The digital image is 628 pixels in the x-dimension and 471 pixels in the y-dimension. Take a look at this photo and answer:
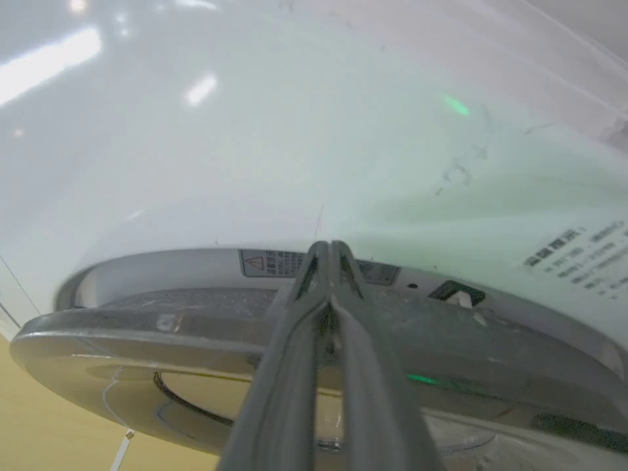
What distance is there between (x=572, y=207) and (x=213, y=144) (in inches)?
4.16

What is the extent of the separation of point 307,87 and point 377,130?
2.0 cm

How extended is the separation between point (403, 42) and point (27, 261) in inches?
8.51

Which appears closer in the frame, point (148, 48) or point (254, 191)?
point (148, 48)

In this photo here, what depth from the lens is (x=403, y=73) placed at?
0.071 metres

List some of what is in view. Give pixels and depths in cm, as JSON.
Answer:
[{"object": "warning label", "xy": [263, 263], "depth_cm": 16.2}]

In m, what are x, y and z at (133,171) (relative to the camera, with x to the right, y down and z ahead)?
(-0.059, -0.021, 0.106)

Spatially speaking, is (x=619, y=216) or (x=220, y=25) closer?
(x=220, y=25)

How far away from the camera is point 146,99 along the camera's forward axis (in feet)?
0.280

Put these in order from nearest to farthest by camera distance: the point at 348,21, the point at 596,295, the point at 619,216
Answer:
the point at 348,21
the point at 619,216
the point at 596,295

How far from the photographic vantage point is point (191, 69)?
3.06 inches

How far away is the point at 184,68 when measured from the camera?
77 millimetres

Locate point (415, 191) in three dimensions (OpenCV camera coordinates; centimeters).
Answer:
(3.0, -1.3, 9.5)

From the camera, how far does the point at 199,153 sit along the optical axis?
9.7cm

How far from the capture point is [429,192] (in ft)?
0.309

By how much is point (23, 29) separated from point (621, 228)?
17.2 centimetres

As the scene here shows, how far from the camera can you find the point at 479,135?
7.9 cm

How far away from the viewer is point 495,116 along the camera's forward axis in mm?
75
